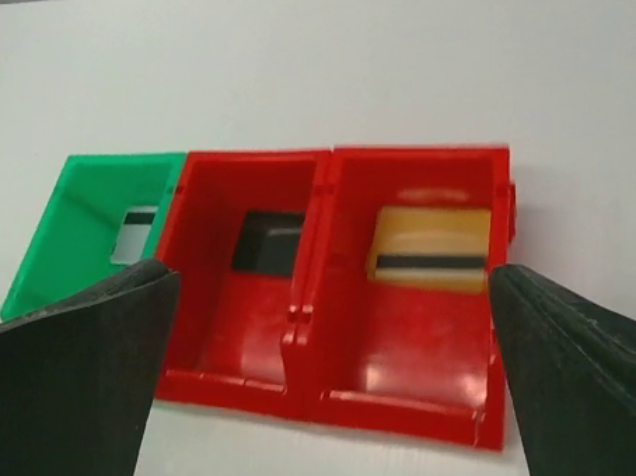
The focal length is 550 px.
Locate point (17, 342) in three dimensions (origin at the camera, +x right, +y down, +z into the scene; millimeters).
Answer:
(-47, 16, 88)

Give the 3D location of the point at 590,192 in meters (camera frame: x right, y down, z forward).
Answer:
(0.199, -0.033, 0.390)

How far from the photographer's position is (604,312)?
0.329ft

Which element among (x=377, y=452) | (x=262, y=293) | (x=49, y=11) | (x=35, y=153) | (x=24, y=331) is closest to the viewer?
(x=24, y=331)

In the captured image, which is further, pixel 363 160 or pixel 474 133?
pixel 474 133

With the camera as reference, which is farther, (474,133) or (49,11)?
(49,11)

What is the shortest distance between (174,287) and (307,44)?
45.2 centimetres

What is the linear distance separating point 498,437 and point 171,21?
1.850ft

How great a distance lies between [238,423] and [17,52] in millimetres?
598

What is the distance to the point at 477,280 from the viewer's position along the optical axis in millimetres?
381

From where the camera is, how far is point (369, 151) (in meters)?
0.370

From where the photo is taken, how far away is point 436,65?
48.4 centimetres

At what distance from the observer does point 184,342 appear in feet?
1.376

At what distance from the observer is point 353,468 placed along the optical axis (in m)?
0.368

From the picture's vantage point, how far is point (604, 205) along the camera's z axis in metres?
0.383

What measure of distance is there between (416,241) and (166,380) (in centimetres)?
20.4

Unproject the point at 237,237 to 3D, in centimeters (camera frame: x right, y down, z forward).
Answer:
(-6.7, -0.1, 46.4)

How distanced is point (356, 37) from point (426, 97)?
0.111 meters

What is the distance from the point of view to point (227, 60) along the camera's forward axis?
0.578m

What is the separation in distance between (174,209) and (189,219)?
1.5 centimetres

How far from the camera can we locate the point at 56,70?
2.211 ft

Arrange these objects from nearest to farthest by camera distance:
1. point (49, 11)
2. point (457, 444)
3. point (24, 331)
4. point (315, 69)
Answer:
1. point (24, 331)
2. point (457, 444)
3. point (315, 69)
4. point (49, 11)
